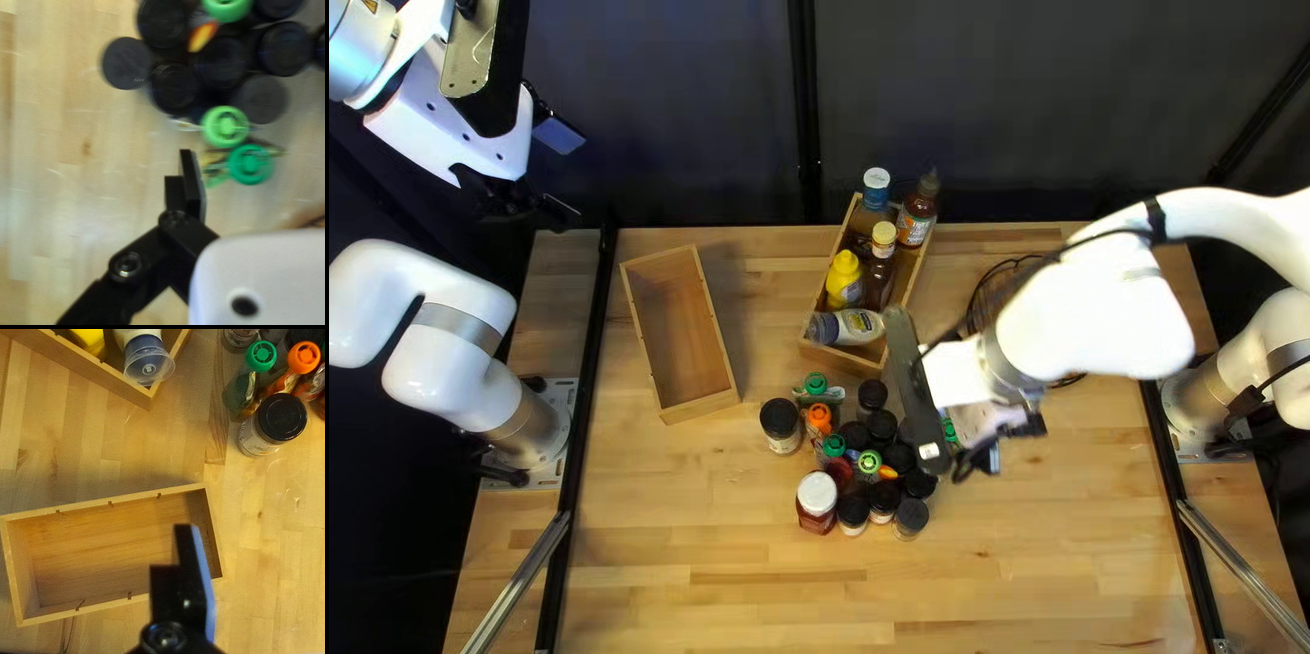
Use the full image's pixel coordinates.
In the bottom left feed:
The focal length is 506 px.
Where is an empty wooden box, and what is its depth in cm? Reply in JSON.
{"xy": [103, 552], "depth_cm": 67.0}
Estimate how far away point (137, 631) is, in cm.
67.0
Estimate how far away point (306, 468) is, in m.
0.685
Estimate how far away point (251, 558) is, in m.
0.676
